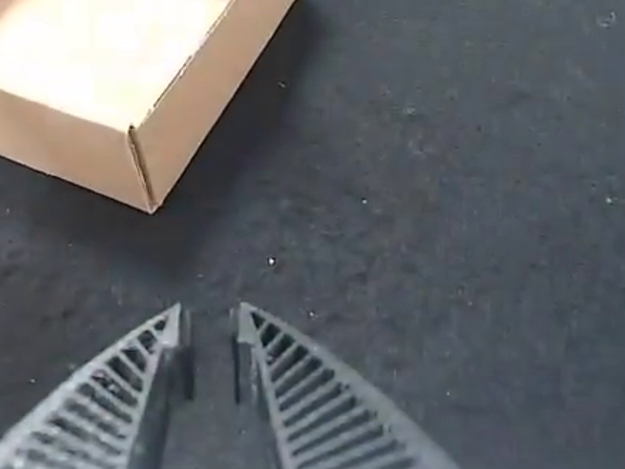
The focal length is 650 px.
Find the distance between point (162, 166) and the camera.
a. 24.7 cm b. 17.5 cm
a. 24.7 cm
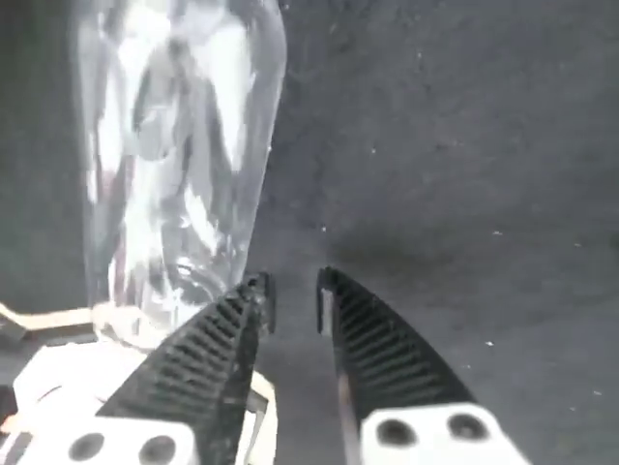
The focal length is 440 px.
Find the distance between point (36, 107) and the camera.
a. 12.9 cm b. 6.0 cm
a. 12.9 cm
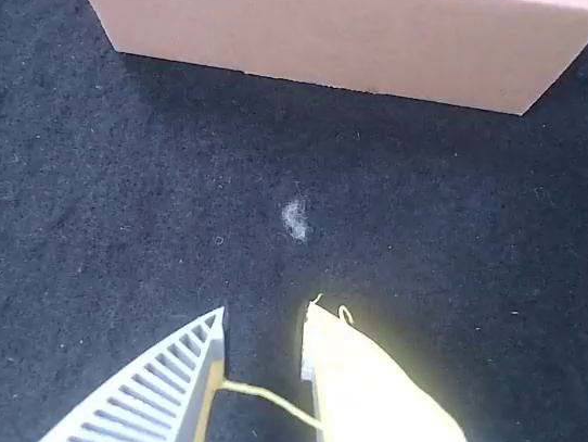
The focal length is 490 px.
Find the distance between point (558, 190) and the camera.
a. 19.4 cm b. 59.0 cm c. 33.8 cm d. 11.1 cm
a. 19.4 cm
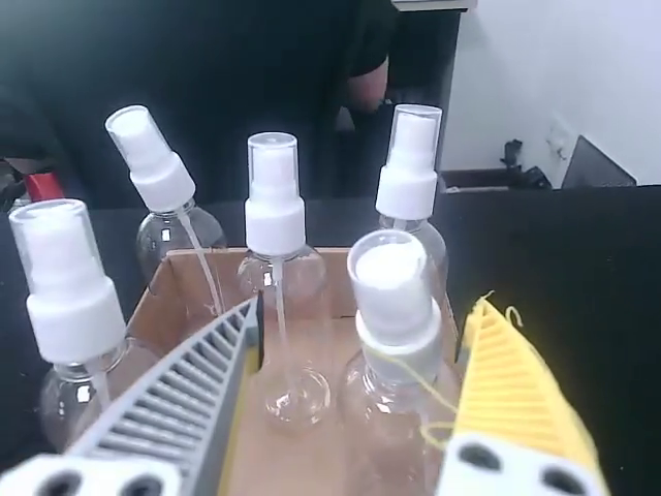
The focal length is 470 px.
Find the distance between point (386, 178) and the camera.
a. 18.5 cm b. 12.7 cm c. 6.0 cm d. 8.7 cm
a. 18.5 cm
